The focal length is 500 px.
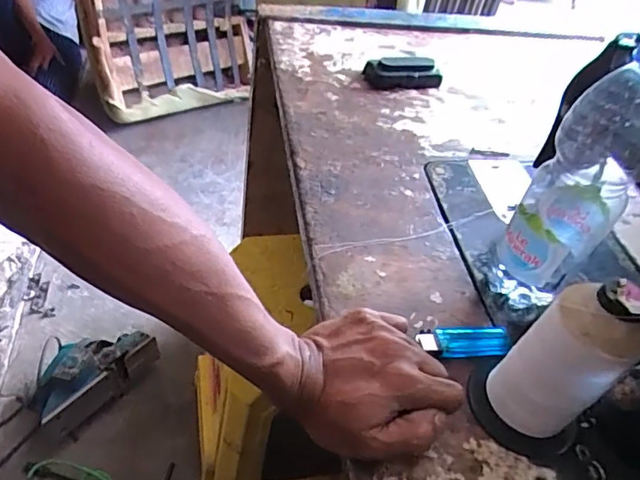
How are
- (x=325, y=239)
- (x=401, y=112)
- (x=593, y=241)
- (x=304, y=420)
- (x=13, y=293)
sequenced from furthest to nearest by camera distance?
(x=13, y=293)
(x=401, y=112)
(x=325, y=239)
(x=593, y=241)
(x=304, y=420)

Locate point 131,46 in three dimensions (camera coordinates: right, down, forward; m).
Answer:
(-0.582, -0.595, 1.528)

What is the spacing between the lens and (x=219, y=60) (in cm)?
171.7

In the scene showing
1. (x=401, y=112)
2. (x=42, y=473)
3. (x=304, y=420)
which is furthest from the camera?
(x=42, y=473)

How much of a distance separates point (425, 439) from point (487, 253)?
231mm

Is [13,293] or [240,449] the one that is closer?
[240,449]

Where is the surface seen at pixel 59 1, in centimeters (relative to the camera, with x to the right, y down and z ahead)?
(-88.7, -81.3, 167.2)

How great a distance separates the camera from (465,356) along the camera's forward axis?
423 millimetres

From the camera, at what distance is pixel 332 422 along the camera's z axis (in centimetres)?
33.3

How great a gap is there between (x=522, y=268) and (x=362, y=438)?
0.656 feet

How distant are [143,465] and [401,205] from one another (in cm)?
77.7

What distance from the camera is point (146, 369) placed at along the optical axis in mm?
1089

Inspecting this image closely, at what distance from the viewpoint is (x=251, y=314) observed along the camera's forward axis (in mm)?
313

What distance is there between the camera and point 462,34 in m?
0.849

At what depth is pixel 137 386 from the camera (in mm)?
1061

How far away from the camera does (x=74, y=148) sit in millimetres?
218

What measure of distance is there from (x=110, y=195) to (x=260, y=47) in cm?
64.9

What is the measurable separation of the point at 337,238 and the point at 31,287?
103.5 cm

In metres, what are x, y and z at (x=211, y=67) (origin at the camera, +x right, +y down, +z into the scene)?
(-0.372, -0.588, 1.717)

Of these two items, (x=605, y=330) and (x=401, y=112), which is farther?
(x=401, y=112)

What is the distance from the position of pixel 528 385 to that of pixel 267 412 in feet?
1.288

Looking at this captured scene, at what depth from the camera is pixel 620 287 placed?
0.304 metres

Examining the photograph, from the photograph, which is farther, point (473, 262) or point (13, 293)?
point (13, 293)
